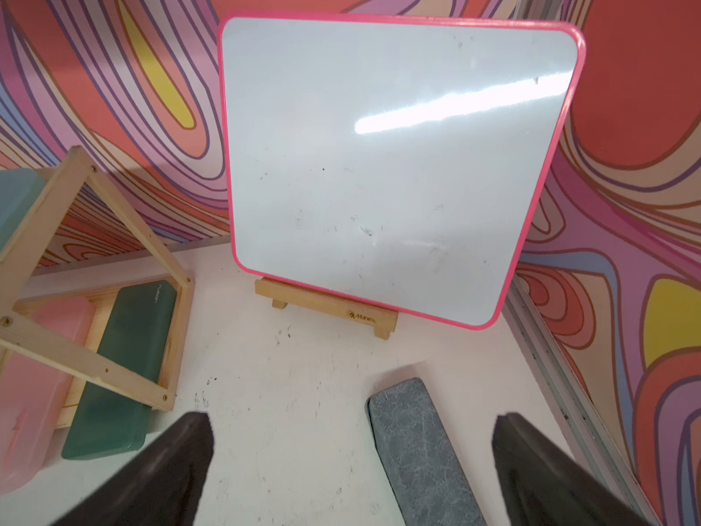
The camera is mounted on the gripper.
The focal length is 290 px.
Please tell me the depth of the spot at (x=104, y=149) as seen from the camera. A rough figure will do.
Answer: 42 centimetres
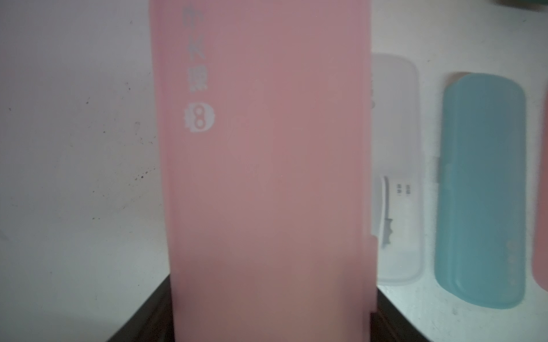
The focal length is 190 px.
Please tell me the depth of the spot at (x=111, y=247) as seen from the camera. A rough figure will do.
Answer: 19 centimetres
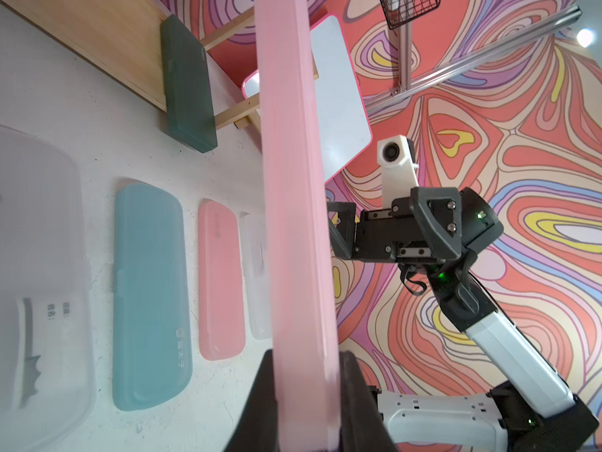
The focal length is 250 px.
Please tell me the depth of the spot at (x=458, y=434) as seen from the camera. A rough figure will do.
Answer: 40 centimetres
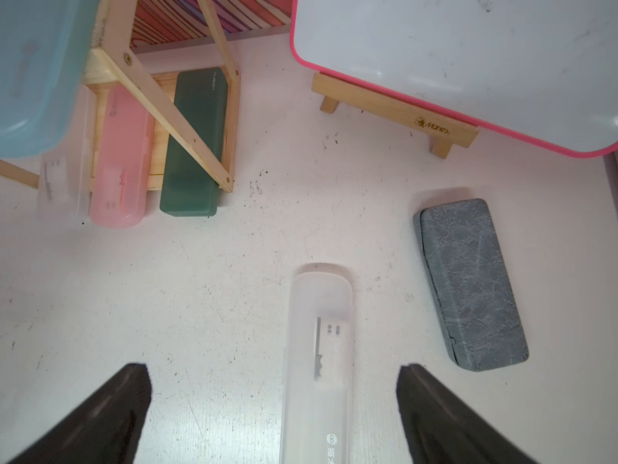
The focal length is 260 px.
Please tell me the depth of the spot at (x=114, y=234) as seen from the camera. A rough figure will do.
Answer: 36 centimetres
